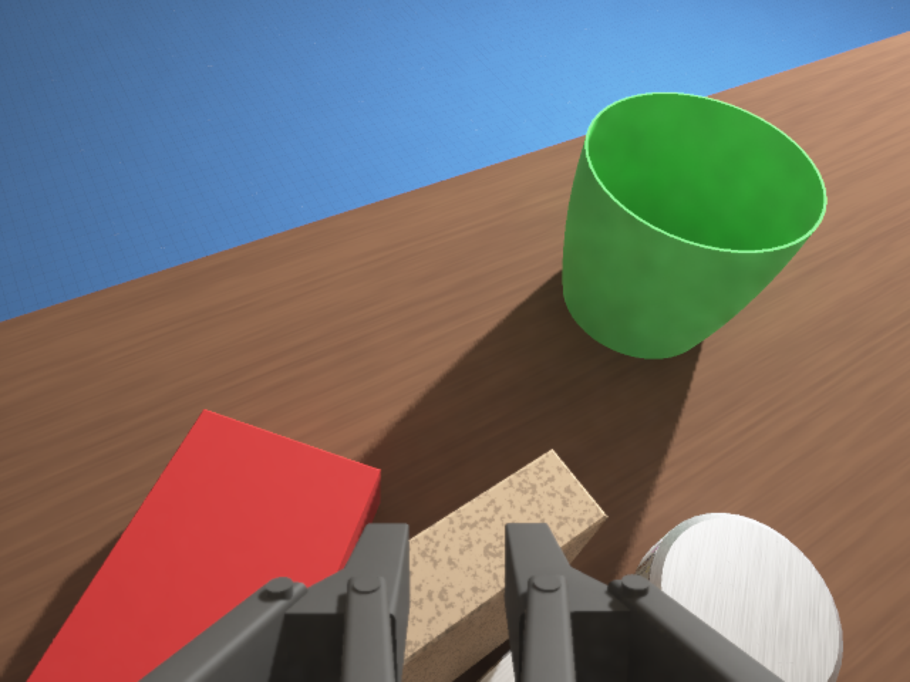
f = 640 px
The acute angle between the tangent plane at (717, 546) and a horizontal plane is 0°.
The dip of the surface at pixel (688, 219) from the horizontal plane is 79°.
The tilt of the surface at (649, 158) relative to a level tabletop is 84°.
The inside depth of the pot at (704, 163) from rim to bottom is 10 centimetres.
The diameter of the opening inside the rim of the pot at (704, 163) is 12 centimetres.
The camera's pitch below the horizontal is 54°.
